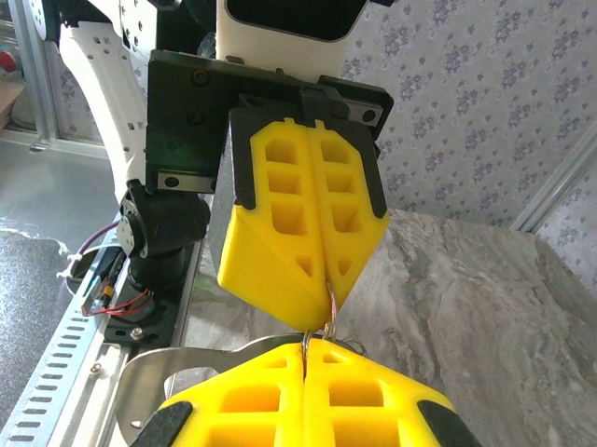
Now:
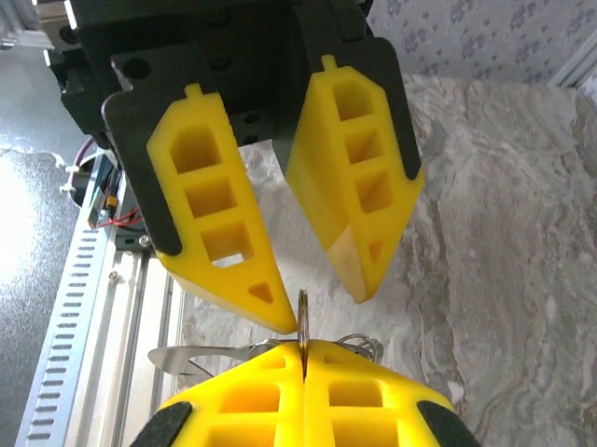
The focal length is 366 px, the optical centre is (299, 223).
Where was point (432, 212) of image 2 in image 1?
[423, 330]
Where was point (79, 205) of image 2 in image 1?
[73, 292]
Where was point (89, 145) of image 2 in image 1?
[96, 237]
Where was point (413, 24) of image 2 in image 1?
[395, 169]
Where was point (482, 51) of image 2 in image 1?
[452, 196]
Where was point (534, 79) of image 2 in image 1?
[497, 223]
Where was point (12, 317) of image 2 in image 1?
out of view
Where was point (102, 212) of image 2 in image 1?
[95, 301]
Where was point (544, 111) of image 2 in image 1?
[510, 249]
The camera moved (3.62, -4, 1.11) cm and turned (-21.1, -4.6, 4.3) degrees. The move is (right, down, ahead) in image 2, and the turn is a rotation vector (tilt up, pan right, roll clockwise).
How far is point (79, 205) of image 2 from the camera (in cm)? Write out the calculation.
In image 1: (73, 292)
Lens distortion: small
With the camera's turn undone = (73, 292) rotated by (21.1, 4.6, -4.3) degrees = (114, 171)
Parallax in x = 114 - 79 = 35 px
Pixels from centre = 114 - 299 = -185 px
Depth = (focal length × move right - pixels from centre × move ahead) / parallax = (366 × 3.62 - (-185) × 1.11) / 35 = (1324.92 - (-205.35)) / 35 = 1530.27 / 35 = 43.7 cm
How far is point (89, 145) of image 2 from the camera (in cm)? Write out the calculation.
In image 1: (96, 237)
Lens distortion: small
With the camera's turn undone = (96, 237) rotated by (21.1, 4.6, -4.3) degrees = (121, 115)
Parallax in x = 121 - 89 = 32 px
Pixels from centre = 121 - 299 = -178 px
Depth = (focal length × move right - pixels from centre × move ahead) / parallax = (366 × 3.62 - (-178) × 1.11) / 32 = (1324.92 - (-197.58)) / 32 = 1522.5 / 32 = 47.6 cm
